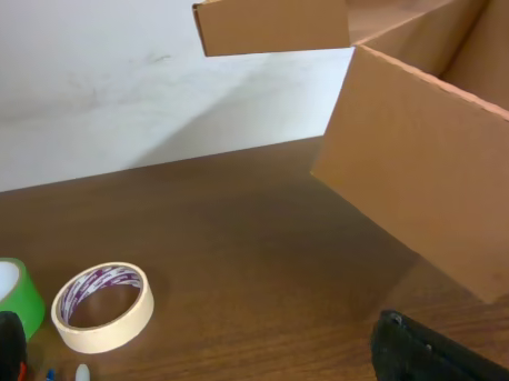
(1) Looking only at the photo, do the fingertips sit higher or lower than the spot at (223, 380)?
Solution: higher
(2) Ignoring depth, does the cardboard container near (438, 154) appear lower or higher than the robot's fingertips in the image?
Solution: higher
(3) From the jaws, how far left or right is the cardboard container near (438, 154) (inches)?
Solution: 4.8 inches right
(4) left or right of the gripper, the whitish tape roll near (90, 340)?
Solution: left
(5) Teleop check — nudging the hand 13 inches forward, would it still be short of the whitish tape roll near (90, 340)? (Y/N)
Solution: N
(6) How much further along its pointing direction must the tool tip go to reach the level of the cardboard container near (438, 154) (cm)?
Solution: approx. 10.5 centimeters
